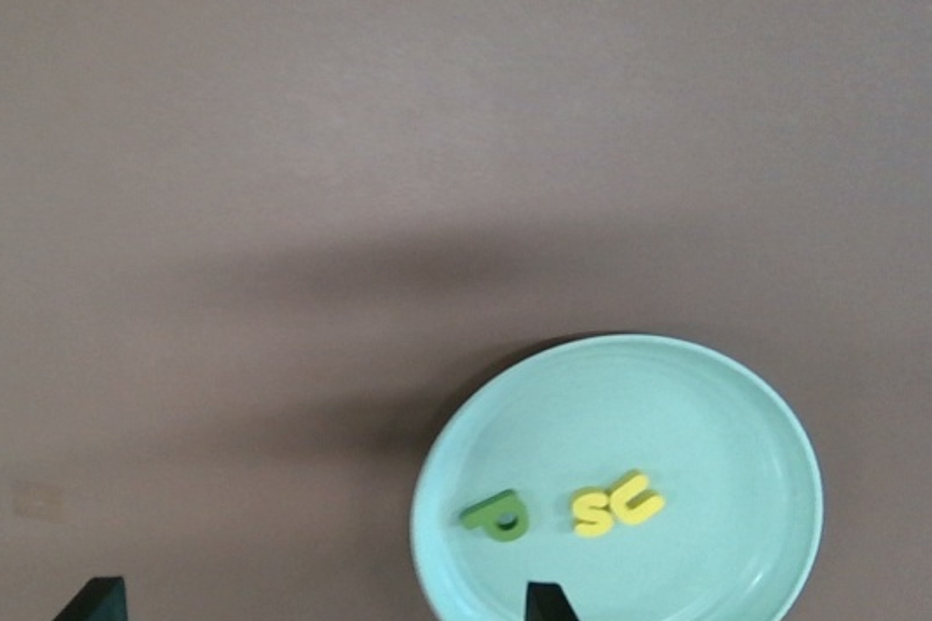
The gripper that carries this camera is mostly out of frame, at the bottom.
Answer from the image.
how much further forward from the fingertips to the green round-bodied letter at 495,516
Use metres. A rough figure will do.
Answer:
0.18
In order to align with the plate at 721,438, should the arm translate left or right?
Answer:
right
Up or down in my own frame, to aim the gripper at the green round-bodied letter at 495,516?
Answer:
down
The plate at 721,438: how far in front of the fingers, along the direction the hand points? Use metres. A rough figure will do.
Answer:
0.17
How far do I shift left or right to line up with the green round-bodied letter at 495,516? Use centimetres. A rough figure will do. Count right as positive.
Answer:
7
